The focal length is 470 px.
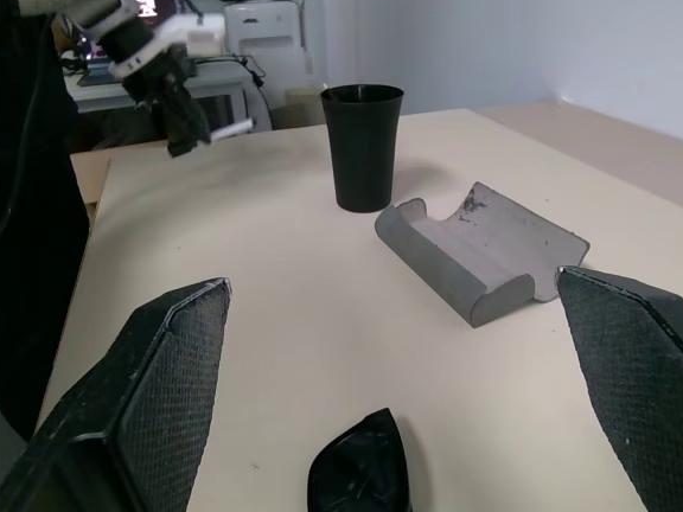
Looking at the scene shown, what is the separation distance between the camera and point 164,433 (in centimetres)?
6.7

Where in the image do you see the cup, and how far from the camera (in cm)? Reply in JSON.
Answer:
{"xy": [362, 146], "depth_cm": 44.9}

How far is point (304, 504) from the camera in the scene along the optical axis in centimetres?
22.5

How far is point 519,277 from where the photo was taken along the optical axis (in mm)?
331

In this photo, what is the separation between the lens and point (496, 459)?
23.8 centimetres

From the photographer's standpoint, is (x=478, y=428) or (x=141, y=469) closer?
(x=141, y=469)

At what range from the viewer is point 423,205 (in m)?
0.452

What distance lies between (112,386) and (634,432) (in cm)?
8.0

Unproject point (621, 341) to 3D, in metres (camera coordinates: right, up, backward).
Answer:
(0.047, -0.015, -0.078)

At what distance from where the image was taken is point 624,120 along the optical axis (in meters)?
0.739

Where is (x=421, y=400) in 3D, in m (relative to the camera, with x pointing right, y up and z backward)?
(0.048, -0.086, -0.275)

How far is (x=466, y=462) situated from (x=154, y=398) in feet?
0.700

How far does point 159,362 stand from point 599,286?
3.01 inches

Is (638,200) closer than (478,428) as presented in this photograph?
No

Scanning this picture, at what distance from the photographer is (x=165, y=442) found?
67 mm

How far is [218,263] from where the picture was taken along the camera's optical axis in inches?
16.62

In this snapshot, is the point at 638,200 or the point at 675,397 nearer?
the point at 675,397

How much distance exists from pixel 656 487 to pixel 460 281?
0.274 meters
